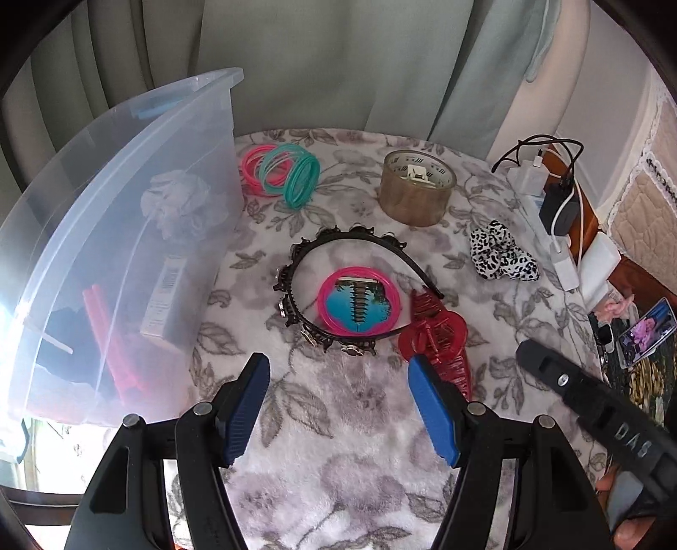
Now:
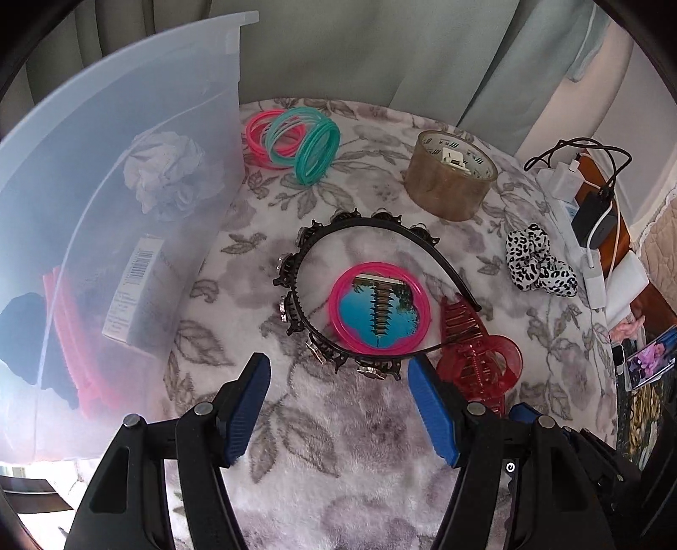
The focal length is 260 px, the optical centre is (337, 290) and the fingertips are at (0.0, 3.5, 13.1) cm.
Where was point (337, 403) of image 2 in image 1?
[328, 376]
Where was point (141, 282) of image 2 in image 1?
[171, 291]
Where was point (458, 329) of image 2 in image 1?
[424, 314]
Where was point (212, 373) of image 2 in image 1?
[229, 361]
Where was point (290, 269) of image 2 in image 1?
[285, 277]
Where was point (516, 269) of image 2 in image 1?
[478, 261]
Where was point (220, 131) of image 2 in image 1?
[221, 168]
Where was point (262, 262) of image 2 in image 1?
[263, 273]
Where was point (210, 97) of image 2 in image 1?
[212, 147]
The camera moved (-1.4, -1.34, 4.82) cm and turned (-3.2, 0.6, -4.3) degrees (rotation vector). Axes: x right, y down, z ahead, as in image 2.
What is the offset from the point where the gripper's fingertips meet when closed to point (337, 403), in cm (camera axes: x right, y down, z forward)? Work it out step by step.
Match in image 1: (328, 376)
Lens distortion: small
Without the rotation = (328, 376) rotated by (3.2, -0.6, 4.3) degrees = (320, 359)
Disparity in y = 359 - 403 = -44 px
Pixels from centre = 359 - 290 = 69 px
Depth = (focal length * move down - pixels from centre * move ahead) / disparity = (260 * (-1.34) - 69 * 4.82) / (-44) = (-348.4 - 332.58) / (-44) = -680.98 / (-44) = 15.5 cm
Right of the camera ~ 0.0 cm
Down from the camera ~ 7.2 cm
Offset = (right, down, depth) - fingertips = (0.0, 7.2, 15.5) - (0.0, 3.5, 13.1) = (0.0, 3.7, 2.4) cm
Between the fingers? no
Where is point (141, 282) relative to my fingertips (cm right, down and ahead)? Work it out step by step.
Match in image 1: (171, 291)
Lens distortion: too large to triangulate
Depth by eye ~ 12.1 cm
Right of the camera ~ -11.6 cm
Down from the camera ~ -0.5 cm
Offset = (right, down, depth) - fingertips = (-11.6, -0.5, 12.1) - (0.0, 3.5, 13.1) = (-11.6, -4.0, -1.0) cm
Between the fingers? no
